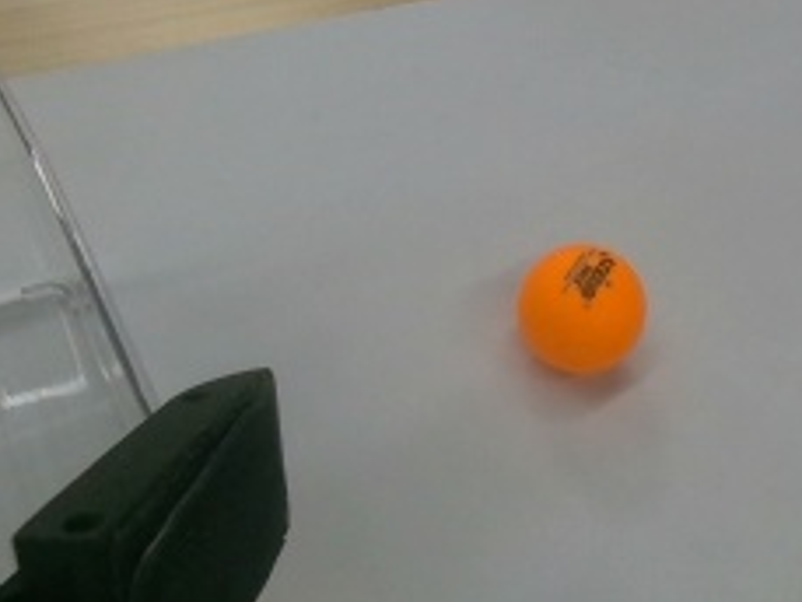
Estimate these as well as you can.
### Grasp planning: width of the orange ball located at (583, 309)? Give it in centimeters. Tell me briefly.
To fit around the orange ball located at (583, 309), the fingers should spread 3.8 centimeters.

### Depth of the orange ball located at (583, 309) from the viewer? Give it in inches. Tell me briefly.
From the lens, the orange ball located at (583, 309) is about 8.6 inches away.

